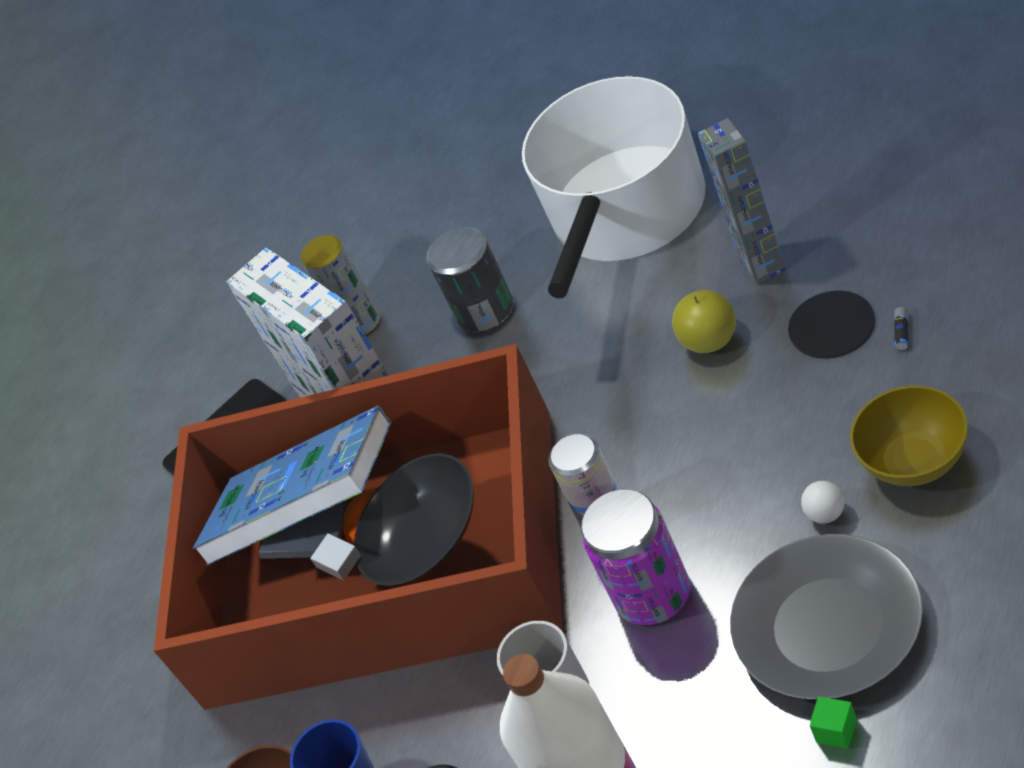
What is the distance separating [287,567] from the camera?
2.046 meters

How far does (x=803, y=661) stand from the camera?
5.770 ft

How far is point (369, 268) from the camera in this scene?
2328 millimetres

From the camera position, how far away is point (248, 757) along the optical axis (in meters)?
1.862

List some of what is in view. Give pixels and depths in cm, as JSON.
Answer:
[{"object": "coaster", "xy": [831, 324], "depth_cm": 201.8}, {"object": "block", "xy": [833, 722], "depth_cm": 167.6}]

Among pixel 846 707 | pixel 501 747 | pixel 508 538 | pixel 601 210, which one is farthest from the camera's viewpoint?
pixel 601 210

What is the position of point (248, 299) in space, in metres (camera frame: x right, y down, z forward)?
(-0.294, -0.094, 2.049)

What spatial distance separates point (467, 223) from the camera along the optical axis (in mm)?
2324

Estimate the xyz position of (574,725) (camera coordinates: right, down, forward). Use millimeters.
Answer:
(51, 279, 1501)

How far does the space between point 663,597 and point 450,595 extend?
21.0 centimetres

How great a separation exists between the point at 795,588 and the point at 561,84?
0.894 meters

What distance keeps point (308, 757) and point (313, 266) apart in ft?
2.049

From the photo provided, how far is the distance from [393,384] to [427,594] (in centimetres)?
29.1

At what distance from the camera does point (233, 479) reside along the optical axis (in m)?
2.080

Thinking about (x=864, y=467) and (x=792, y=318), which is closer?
(x=864, y=467)

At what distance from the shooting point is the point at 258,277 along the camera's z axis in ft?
6.756

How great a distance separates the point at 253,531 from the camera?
76.64 inches
